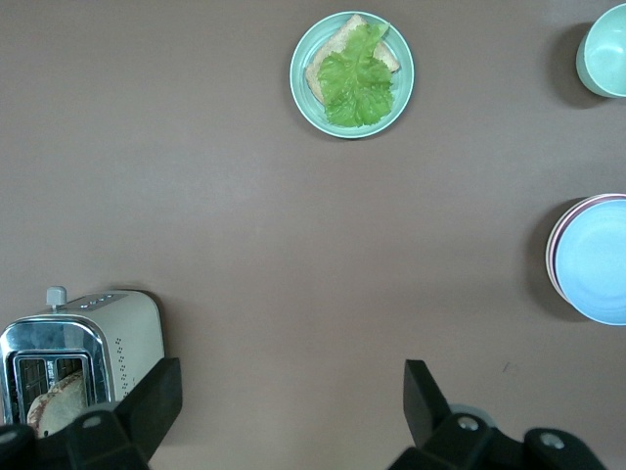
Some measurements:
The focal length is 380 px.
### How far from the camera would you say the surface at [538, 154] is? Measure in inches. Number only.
24.7

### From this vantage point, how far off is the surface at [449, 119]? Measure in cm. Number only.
62.7

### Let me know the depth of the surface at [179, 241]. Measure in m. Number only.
0.659

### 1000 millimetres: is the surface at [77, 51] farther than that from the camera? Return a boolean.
false

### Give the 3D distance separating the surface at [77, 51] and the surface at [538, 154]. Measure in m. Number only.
0.797

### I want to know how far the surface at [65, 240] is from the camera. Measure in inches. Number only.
26.2

